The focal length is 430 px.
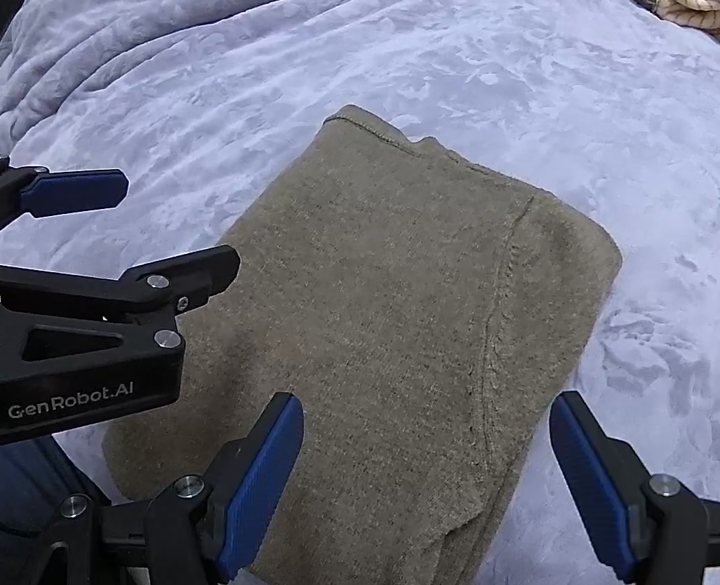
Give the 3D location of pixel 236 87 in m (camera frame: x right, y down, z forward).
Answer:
(-0.139, -0.216, 0.412)

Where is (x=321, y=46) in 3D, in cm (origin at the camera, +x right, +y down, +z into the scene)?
(-5.3, -27.9, 43.6)

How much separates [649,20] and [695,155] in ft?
0.955

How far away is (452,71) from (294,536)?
40.8 centimetres

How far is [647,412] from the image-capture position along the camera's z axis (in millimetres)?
191

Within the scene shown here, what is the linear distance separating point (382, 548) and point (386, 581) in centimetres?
1.5

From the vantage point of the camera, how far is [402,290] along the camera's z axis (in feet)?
0.706

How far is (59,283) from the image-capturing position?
3.80 inches

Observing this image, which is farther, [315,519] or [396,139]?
[396,139]

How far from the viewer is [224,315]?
0.694ft

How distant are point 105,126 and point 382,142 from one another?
0.363m

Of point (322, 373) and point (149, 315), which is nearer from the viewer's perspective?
point (149, 315)

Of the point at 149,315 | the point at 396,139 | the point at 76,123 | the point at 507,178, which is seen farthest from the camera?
the point at 76,123

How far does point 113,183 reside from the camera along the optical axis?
17.9 centimetres

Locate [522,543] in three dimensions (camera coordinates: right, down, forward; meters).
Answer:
(0.075, 0.125, 0.175)

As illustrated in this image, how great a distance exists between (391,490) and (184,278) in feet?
0.380

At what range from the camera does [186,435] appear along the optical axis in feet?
0.614

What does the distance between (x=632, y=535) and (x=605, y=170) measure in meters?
0.314

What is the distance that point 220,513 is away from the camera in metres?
0.072

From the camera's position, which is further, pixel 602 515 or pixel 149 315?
pixel 149 315

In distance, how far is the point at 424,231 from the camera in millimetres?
237

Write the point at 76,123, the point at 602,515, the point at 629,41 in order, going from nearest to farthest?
1. the point at 602,515
2. the point at 629,41
3. the point at 76,123

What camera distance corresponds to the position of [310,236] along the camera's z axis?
0.239 metres
